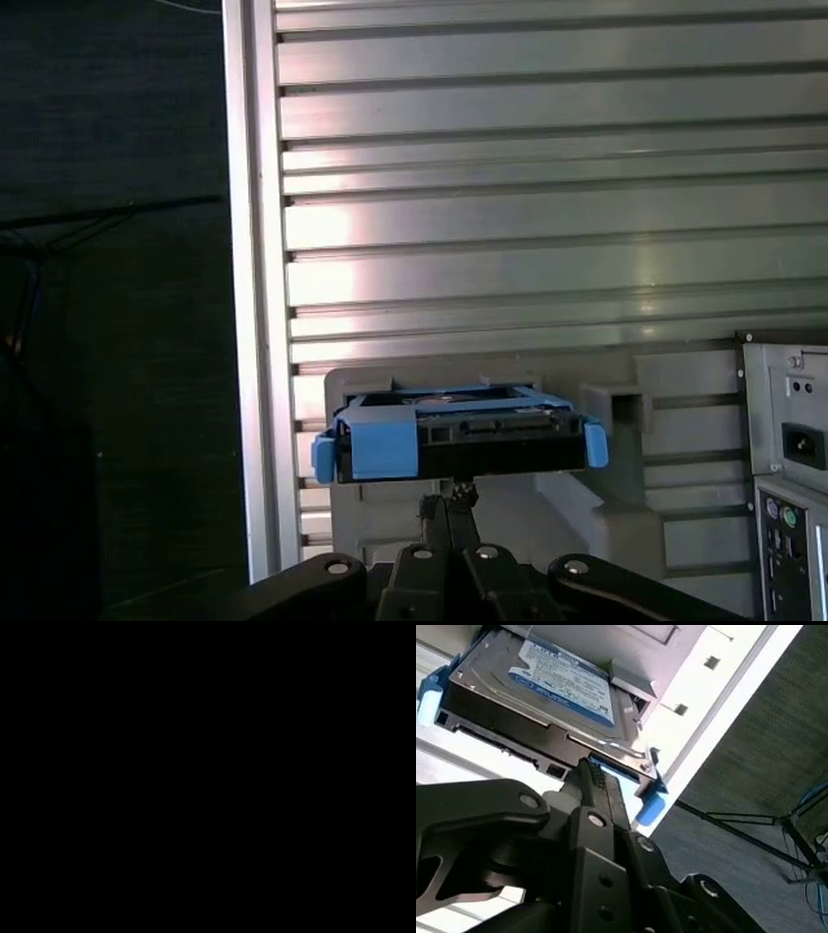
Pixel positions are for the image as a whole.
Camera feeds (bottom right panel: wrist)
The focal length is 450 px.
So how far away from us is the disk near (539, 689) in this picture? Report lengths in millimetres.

218 mm

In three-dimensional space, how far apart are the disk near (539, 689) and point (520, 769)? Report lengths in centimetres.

15.9 cm

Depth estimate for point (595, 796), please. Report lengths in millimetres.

137 mm

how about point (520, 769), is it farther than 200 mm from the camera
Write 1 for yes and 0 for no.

1

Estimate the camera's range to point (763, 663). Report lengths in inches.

13.6 in

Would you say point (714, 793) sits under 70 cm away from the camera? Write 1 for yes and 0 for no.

0

